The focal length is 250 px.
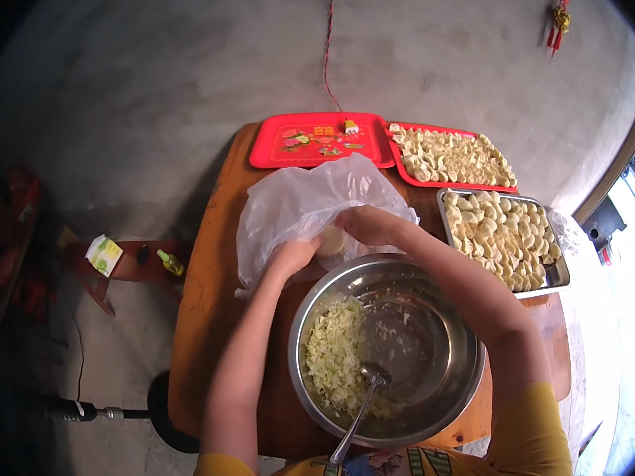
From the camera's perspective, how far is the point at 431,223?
0.49m

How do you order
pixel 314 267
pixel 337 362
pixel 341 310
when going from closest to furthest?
pixel 337 362 → pixel 341 310 → pixel 314 267

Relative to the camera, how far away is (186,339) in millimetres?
372

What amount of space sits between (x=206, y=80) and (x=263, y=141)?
30.8 centimetres

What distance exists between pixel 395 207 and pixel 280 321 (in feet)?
0.97

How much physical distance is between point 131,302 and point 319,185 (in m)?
1.28

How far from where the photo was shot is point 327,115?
69.0cm

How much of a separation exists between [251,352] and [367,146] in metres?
0.57

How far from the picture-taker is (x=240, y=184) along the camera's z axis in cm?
56.6

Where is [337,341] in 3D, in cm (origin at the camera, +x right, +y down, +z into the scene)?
(2.8, 15.3, 33.6)

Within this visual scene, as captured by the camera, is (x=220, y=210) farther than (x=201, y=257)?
Yes

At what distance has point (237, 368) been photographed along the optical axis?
0.28 m

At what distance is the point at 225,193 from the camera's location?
557 millimetres

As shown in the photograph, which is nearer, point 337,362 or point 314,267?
point 337,362

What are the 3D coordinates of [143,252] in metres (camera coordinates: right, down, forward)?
(-0.636, 0.048, 0.724)

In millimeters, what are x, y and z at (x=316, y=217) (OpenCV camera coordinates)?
(-1, -32, 379)

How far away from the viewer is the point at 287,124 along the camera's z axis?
702mm

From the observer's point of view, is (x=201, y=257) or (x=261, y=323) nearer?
(x=261, y=323)

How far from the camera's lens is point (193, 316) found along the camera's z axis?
404 mm

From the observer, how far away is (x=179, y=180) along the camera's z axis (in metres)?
0.97

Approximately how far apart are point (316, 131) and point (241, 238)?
0.43m

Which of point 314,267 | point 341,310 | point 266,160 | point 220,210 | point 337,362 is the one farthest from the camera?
point 266,160

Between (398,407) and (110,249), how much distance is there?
3.269 ft
